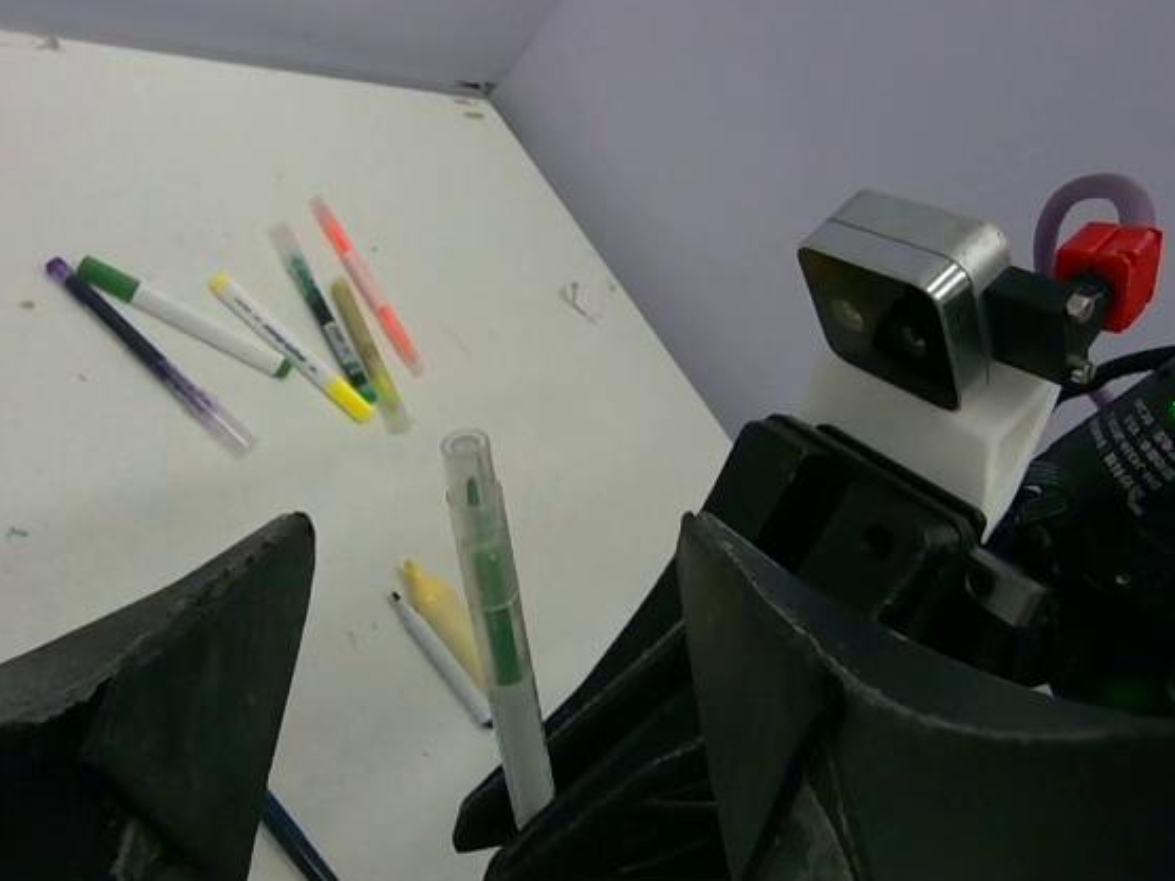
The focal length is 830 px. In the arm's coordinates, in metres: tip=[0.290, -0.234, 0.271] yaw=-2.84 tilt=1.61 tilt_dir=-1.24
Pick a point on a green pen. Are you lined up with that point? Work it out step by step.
Green pen: at (470, 478)
Where the gripper would land if lowered straight down: (110, 867)
Offset right in the image ≈ -0.013 m, after correcting for the viewing angle (in raw pixels, the point is right of the landing spot)
Offset up in the image ≈ -0.002 m
Image right, in the arm's axes = (cos(yaw), sin(yaw)) = (cos(-2.84), sin(-2.84)) = (-0.955, -0.297)
Image up, in the arm's axes = (-sin(yaw), cos(yaw)) = (0.297, -0.955)
Move = offset right * image right + offset up * image up = -0.013 * (-0.955, -0.297) + (-0.002) * (0.297, -0.955) = (0.012, 0.006) m
Target = tip + move = (0.290, -0.234) + (0.012, 0.006) = (0.302, -0.228) m
Length of the move = sqrt(0.012^2 + 0.006^2) = 0.013 m
Lined up (within 0.02 m)? 0.013 < 0.02, so yes
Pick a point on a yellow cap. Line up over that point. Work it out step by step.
Yellow cap: at (349, 400)
Where the gripper would land if lowered straight down: (110, 867)
Offset right in the image ≈ 0.049 m
Offset up in the image ≈ 0.260 m
Image right, in the arm's axes = (cos(yaw), sin(yaw)) = (cos(-2.84), sin(-2.84)) = (-0.955, -0.297)
Image up, in the arm's axes = (-sin(yaw), cos(yaw)) = (0.297, -0.955)
Move = offset right * image right + offset up * image up = 0.049 * (-0.955, -0.297) + 0.260 * (0.297, -0.955) = (0.030, -0.263) m
Target = tip + move = (0.290, -0.234) + (0.030, -0.263) = (0.320, -0.497) m
Length of the move = sqrt(0.030^2 + (-0.263)^2) = 0.265 m
Lined up before moving (within 0.02 m)? 0.265 >= 0.02, so no
